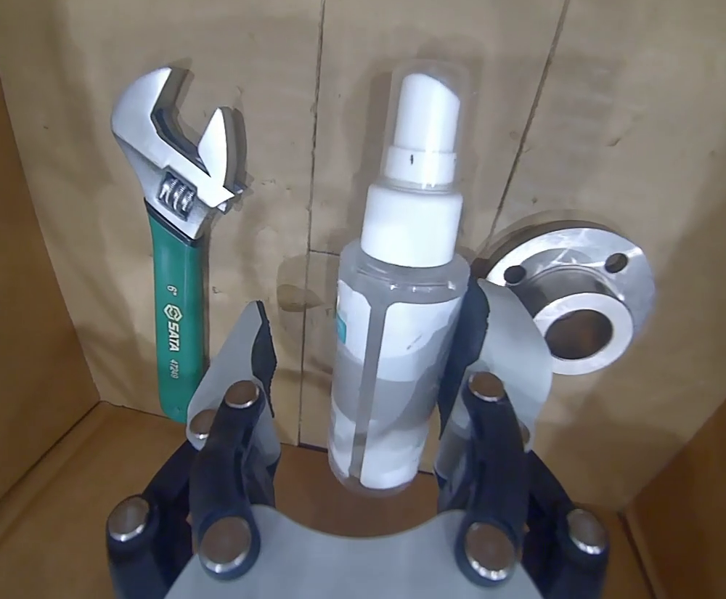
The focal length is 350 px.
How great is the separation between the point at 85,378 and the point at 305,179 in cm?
16.6

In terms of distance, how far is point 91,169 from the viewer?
0.132 metres

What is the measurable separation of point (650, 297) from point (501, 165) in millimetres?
69

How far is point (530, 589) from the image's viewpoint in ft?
0.168

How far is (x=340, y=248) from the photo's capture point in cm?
13.2

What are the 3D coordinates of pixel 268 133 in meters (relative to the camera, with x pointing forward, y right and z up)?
(0.116, -0.032, 0.055)

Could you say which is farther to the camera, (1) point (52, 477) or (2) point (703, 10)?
(1) point (52, 477)

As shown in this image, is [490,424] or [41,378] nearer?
[490,424]

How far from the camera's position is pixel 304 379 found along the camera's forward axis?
0.545 feet

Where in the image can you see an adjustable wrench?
(181, 242)

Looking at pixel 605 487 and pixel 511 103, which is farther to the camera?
pixel 605 487

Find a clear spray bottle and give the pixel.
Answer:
[396, 331]

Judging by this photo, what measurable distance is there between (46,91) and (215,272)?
0.286ft

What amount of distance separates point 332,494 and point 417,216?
147mm

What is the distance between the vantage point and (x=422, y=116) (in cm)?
8.5

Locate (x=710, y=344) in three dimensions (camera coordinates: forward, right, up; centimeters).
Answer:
(12.0, 13.1, -1.7)

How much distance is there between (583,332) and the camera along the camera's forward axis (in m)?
0.116

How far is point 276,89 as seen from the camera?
0.109 m

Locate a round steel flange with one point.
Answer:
(576, 300)

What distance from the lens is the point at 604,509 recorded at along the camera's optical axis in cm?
17.2
